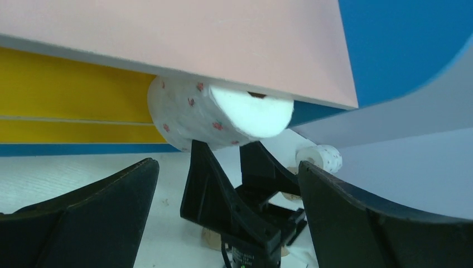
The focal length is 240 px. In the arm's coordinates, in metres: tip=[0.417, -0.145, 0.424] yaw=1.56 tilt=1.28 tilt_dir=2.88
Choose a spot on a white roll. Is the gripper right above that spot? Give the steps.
White roll: pixel (209, 114)
Spot straight below the gripper: (219, 166)
Offset right in the image ≈ 0.008 m (measured parallel to the ground, though from here the point appears left of the landing spot)
Offset up in the image ≈ 0.046 m
Image right, in the arm's axes = (cos(yaw), sin(yaw)) = (cos(1.56), sin(1.56)) = (0.011, 1.000)
Image up, in the arm's axes = (-sin(yaw), cos(yaw)) = (-1.000, 0.011)
Move = offset right × image right + offset up × image up = 0.008 × (0.011, 1.000) + 0.046 × (-1.000, 0.011) = (-0.046, 0.009) m
Target = tip + move = (0.417, -0.145) + (-0.046, 0.009) = (0.371, -0.136) m
Length of the move = √((-0.046)² + 0.009²) = 0.047 m
Lined up (within 0.02 m)? 0.047 ≥ 0.02, so no
